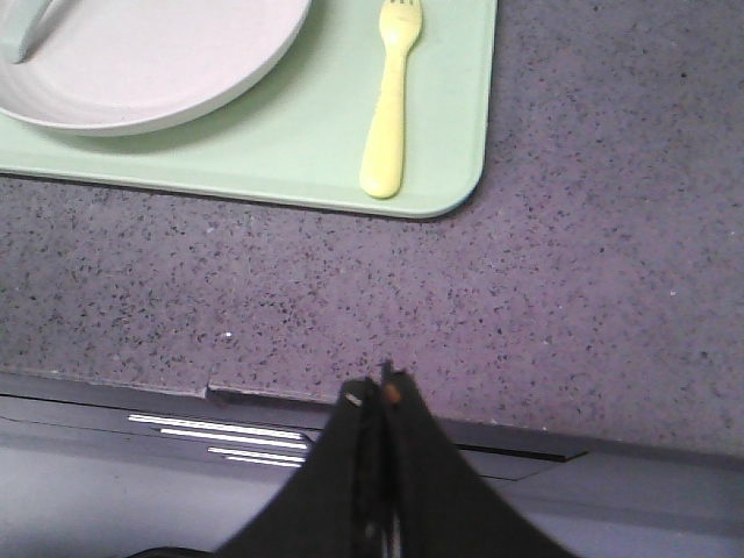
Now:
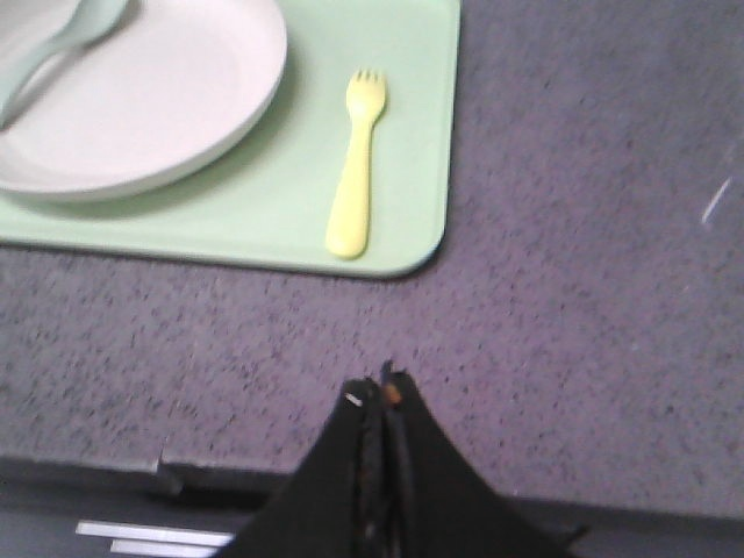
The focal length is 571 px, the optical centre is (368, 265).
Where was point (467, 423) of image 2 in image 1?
[500, 363]
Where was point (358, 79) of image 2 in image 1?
[392, 1]
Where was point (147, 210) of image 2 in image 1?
[180, 143]
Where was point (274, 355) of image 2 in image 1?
[311, 292]
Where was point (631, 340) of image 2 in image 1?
[670, 284]
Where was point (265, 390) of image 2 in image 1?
[303, 325]
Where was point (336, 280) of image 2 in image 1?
[371, 219]
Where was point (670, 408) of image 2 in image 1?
[704, 354]
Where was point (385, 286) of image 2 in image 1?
[420, 225]
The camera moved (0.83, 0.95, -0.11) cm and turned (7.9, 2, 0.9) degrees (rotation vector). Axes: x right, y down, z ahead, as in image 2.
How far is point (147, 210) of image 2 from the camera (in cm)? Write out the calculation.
Same point in image 1: (180, 143)
Lens distortion: small
Without the rotation = (180, 143) rotated by (-7.9, -2, -0.9) degrees = (160, 226)
Parallax in y = 226 - 210 = 16 px
Pixels from centre = 226 - 265 = -39 px
Depth = (focal length × move down - pixels from centre × move ahead) / parallax = (571 × 0.95 - (-39) × (-0.11)) / 16 = (542.45 - 4.29) / 16 = 538.16 / 16 = 33.6 cm
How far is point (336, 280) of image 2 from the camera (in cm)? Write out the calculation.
Same point in image 1: (371, 219)
Lens distortion: small
Without the rotation = (371, 219) rotated by (-7.9, -2, -0.9) degrees = (351, 298)
Parallax in y = 298 - 280 = 18 px
Pixels from centre = 298 - 265 = 33 px
Depth = (focal length × move down - pixels from centre × move ahead) / parallax = (571 × 0.95 - 33 × (-0.11)) / 18 = (542.45 - (-3.63)) / 18 = 546.08 / 18 = 30.3 cm
